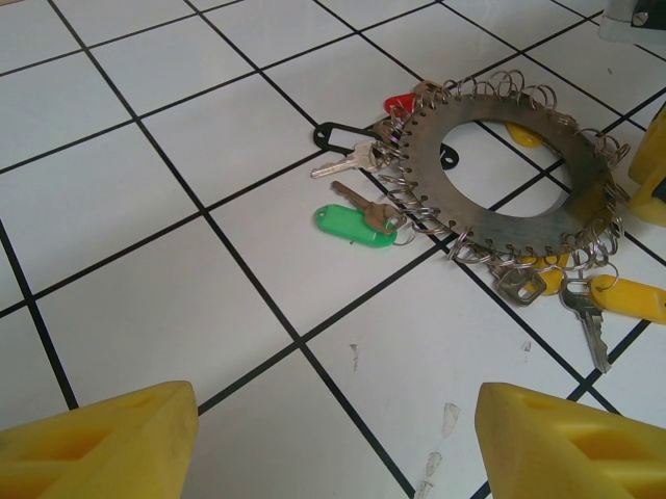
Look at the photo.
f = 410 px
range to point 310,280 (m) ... 0.223
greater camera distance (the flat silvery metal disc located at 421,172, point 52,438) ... flat silvery metal disc located at 421,172
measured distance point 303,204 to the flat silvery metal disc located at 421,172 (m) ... 0.079
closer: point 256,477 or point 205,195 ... point 256,477
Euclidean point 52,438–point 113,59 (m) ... 0.333
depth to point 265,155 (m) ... 0.271
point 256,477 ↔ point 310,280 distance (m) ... 0.097
